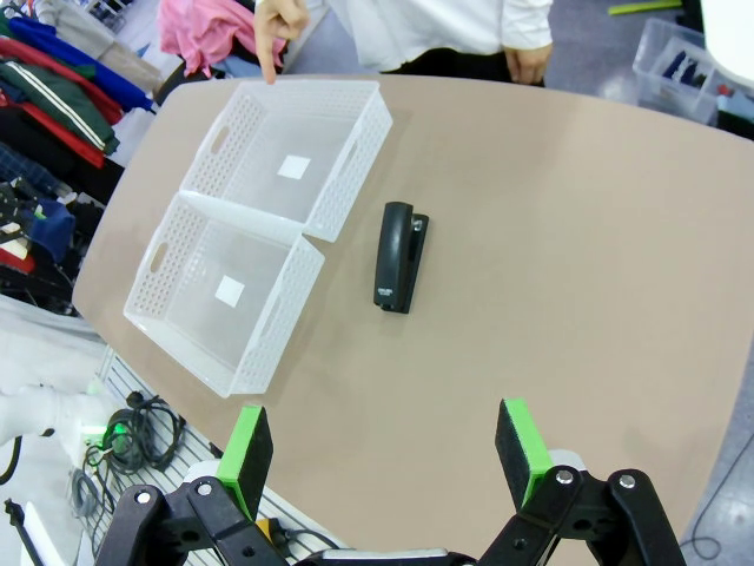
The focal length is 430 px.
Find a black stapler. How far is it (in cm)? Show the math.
Position in the image: (398, 257)
Edge pixels: (387, 310), (408, 204)
Apparent size = sqrt((408 - 387)^2 + (310 - 204)^2) = 108 px
True size: about 11.4 cm
Depth = focal length * true size / apparent size = 430 * 11.4 / 108 = 45.4 cm
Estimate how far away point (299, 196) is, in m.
0.597
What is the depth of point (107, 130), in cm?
151.4
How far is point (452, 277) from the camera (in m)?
0.464
